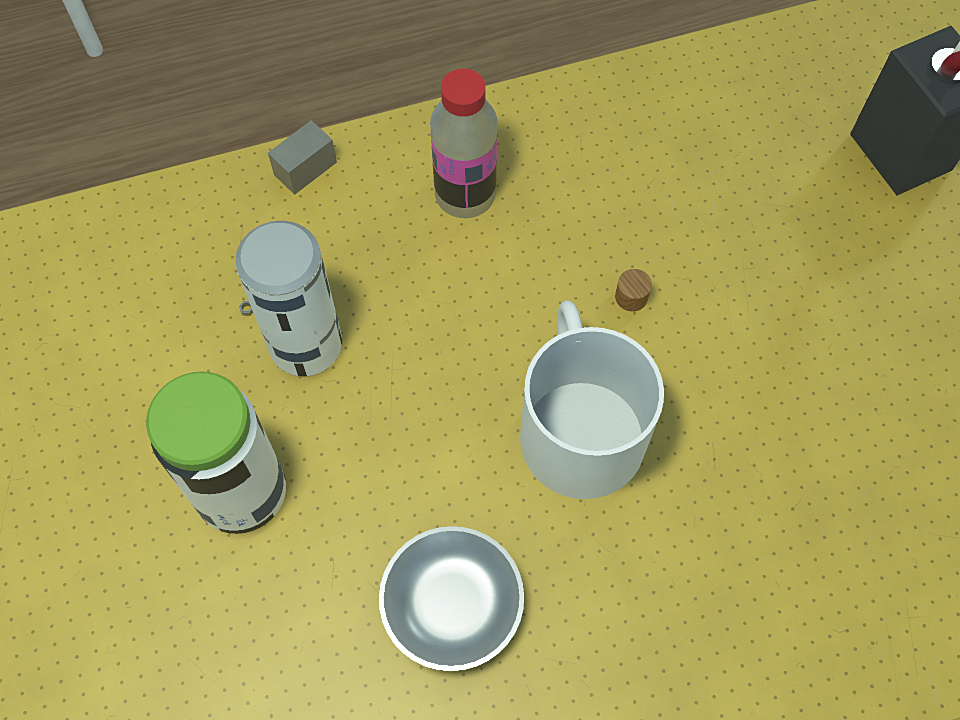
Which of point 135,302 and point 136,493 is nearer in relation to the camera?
point 136,493

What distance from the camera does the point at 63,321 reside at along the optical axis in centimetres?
84.3

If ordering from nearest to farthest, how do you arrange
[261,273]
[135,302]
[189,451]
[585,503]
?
[189,451]
[261,273]
[585,503]
[135,302]

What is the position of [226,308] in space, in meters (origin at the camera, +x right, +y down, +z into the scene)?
(-0.187, -0.038, 0.848)

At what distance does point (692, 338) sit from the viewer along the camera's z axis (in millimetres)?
838

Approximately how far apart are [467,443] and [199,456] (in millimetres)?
214

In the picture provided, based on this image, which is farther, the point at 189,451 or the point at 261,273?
the point at 261,273

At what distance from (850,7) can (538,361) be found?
0.464 m

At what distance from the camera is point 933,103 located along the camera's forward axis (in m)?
0.801

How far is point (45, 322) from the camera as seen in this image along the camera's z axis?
2.766ft

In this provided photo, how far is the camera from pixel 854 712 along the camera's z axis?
729mm

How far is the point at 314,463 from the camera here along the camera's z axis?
79.8 cm

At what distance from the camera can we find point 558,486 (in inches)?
30.57

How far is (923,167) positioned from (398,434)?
1.443 ft

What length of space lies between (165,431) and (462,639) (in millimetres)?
236

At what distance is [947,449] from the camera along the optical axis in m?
0.803

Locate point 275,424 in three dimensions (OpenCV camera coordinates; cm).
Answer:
(-14.4, 4.5, 81.0)
